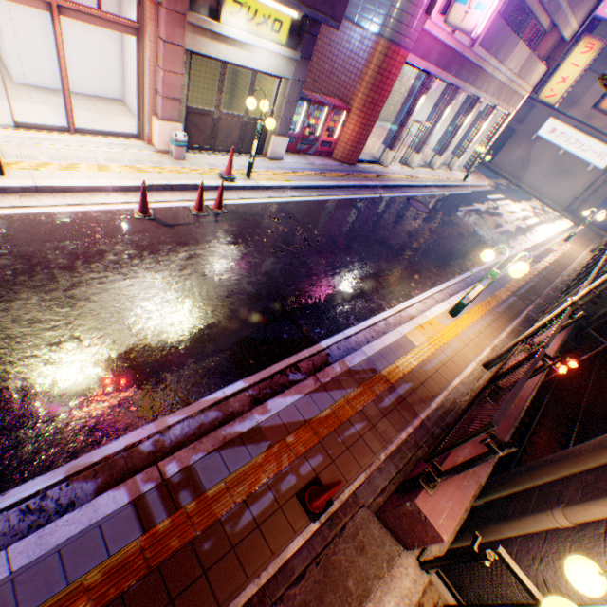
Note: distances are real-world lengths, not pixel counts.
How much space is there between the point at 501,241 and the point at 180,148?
50.3 ft

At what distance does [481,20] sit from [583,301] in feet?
35.1

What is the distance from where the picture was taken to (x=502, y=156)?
2997 cm

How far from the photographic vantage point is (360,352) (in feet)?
20.6

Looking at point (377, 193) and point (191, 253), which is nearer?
point (191, 253)

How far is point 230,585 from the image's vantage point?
3246mm

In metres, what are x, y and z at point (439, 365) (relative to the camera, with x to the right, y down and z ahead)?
(3.10, 1.41, 6.90)

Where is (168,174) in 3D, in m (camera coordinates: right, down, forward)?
(-3.69, -3.53, 8.28)

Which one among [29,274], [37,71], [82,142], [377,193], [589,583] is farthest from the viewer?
[377,193]

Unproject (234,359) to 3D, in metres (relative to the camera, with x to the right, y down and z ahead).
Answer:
(-1.21, 1.00, 5.36)

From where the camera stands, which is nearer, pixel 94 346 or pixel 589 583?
pixel 589 583

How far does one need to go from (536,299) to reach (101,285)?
1385 cm

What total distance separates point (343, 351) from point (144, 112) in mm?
8509

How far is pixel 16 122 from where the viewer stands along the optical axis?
7148mm

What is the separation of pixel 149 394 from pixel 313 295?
4.10 m

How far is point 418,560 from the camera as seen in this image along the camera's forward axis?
150 inches

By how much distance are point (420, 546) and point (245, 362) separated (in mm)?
3542

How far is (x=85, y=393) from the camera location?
4180mm

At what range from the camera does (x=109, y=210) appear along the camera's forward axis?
680cm

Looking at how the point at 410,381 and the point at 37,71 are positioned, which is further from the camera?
the point at 37,71

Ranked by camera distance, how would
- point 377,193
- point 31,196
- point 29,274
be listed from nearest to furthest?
1. point 29,274
2. point 31,196
3. point 377,193

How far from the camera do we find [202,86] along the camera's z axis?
1112cm

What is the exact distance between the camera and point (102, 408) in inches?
163
